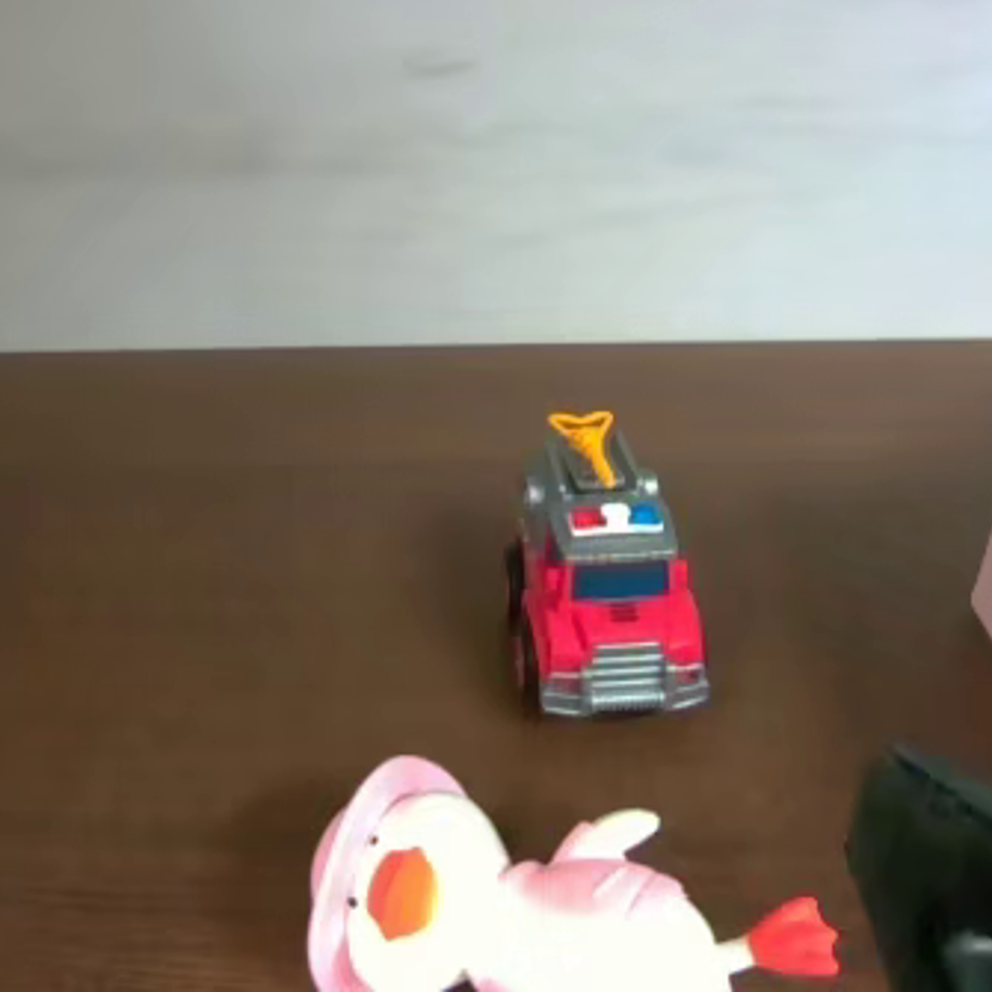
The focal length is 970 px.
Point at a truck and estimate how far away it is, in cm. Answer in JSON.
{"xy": [602, 611], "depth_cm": 32.6}
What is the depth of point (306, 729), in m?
0.340
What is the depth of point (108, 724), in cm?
34.9
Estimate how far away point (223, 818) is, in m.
0.308
